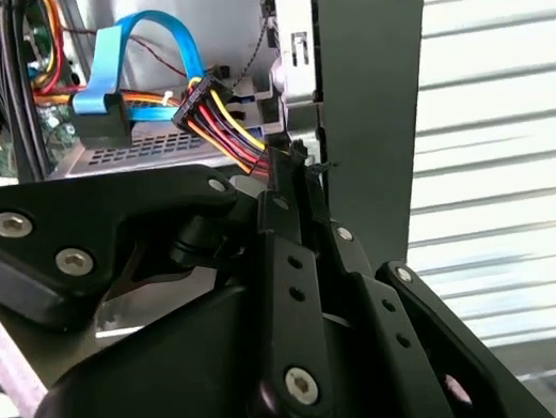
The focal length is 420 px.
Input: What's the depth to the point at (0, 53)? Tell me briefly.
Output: Close to 22.4 cm.
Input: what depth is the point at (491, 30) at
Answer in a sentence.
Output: I'd say 32.1 cm.
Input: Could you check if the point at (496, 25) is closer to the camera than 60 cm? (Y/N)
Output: Y
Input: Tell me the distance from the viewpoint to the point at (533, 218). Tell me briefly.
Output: About 42.3 cm.
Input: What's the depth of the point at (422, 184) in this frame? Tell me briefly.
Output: 38.9 cm from the camera.
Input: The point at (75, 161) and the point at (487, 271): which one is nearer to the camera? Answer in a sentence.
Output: The closer one is the point at (75, 161).
